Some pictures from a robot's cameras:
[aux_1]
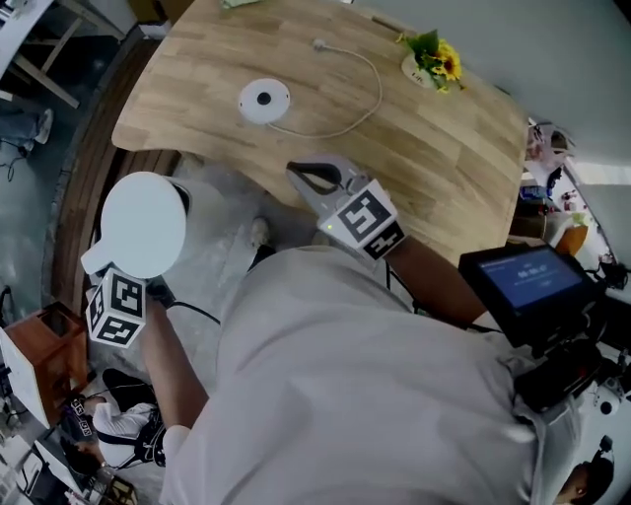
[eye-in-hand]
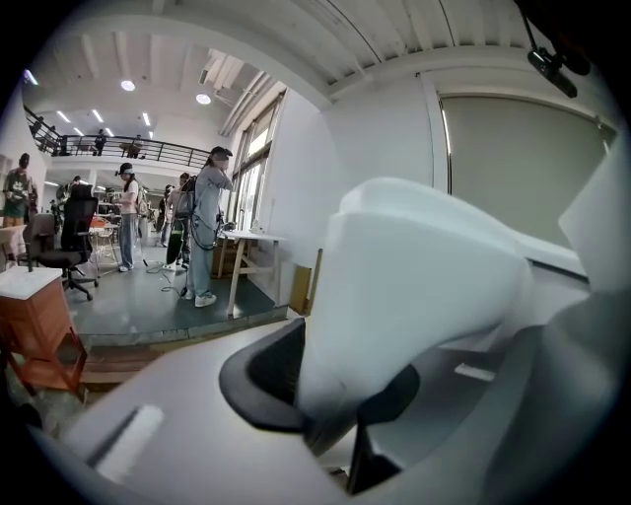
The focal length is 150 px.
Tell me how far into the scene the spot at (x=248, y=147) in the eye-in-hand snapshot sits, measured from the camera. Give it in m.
roughly 4.06 m
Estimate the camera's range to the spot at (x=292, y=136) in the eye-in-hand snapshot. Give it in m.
roughly 1.87 m
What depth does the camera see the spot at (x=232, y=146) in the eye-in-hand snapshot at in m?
roughly 4.47 m
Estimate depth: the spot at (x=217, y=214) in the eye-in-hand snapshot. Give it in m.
roughly 1.33 m
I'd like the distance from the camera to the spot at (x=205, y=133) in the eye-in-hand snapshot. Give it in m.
roughly 4.05 m
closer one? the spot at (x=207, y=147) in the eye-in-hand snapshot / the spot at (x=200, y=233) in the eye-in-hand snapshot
the spot at (x=200, y=233) in the eye-in-hand snapshot
